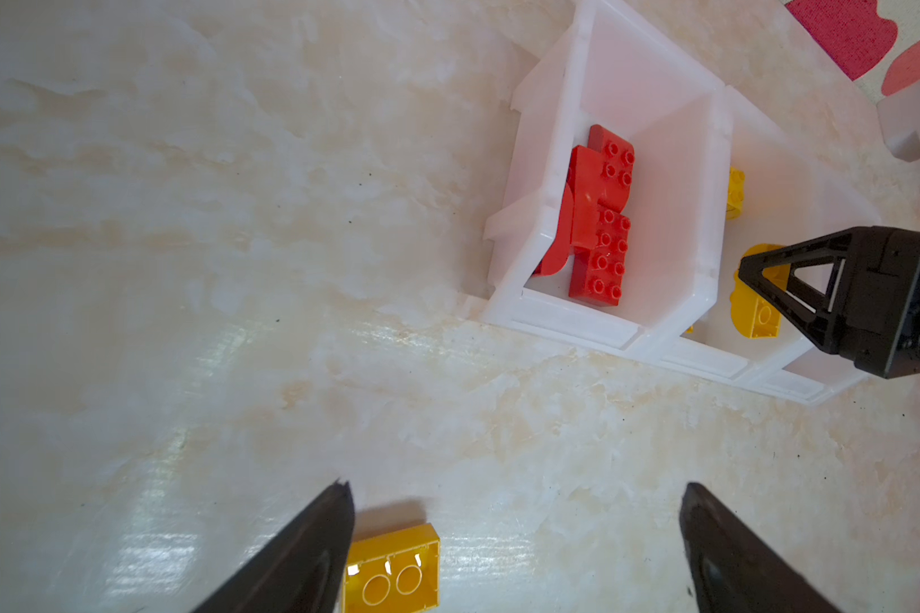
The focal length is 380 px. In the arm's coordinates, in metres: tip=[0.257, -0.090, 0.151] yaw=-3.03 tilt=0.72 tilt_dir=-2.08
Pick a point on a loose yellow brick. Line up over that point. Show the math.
Loose yellow brick: pixel (393, 574)
Where the gripper would land: (400, 403)
Offset right in the picture: about -0.004 m
Offset up in the picture: about -0.076 m
Picture right, in the arm's axes = (cos(yaw), sin(yaw)) = (cos(-3.03), sin(-3.03)) = (-0.994, -0.111)
Picture up, in the arm's axes = (-sin(yaw), cos(yaw)) = (0.111, -0.994)
Move = offset right * picture right + offset up * picture up = -0.004 * (-0.994, -0.111) + (-0.076) * (0.111, -0.994) = (-0.004, 0.076) m
New position = tip + move = (0.257, -0.090) + (-0.004, 0.076) = (0.253, -0.014) m
Distance to move = sqrt((-0.004)^2 + 0.076^2) = 0.076 m
Lined up to begin with (within 0.02 m)? 0.076 >= 0.02, so no
